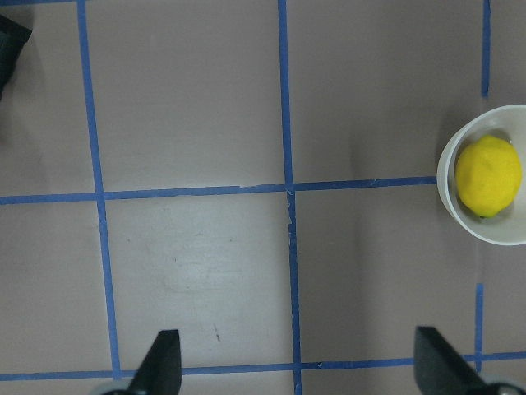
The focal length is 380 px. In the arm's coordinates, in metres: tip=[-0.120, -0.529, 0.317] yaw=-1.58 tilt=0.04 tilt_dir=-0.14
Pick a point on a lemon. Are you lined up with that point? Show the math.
Lemon: pixel (488, 170)
Going straight down, the gripper lands at: (275, 224)
Offset right in the image ≈ 0.236 m
Offset up in the image ≈ 0.064 m
Image right, in the arm's axes = (cos(yaw), sin(yaw)) = (cos(-1.58), sin(-1.58)) = (-0.009, -1.000)
Image up, in the arm's axes = (-sin(yaw), cos(yaw)) = (1.000, -0.009)
Move = offset right × image right + offset up × image up = 0.236 × (-0.009, -1.000) + 0.064 × (1.000, -0.009) = (0.062, -0.237) m
Target = tip + move = (-0.120, -0.529) + (0.062, -0.237) = (-0.058, -0.766) m
Length of the move = √(0.062² + (-0.237)²) = 0.245 m
Lined up (within 0.02 m)? 0.245 ≥ 0.02, so no
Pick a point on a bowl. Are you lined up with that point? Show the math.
Bowl: pixel (505, 123)
Going straight down, the gripper lands at: (275, 224)
Offset right in the image ≈ 0.270 m
Offset up in the image ≈ 0.118 m
Image right, in the arm's axes = (cos(yaw), sin(yaw)) = (cos(-1.58), sin(-1.58)) = (-0.009, -1.000)
Image up, in the arm's axes = (-sin(yaw), cos(yaw)) = (1.000, -0.009)
Move = offset right × image right + offset up × image up = 0.270 × (-0.009, -1.000) + 0.118 × (1.000, -0.009) = (0.116, -0.271) m
Target = tip + move = (-0.120, -0.529) + (0.116, -0.271) = (-0.004, -0.800) m
Length of the move = √(0.116² + (-0.271)²) = 0.295 m
Lined up (within 0.02 m)? 0.295 ≥ 0.02, so no
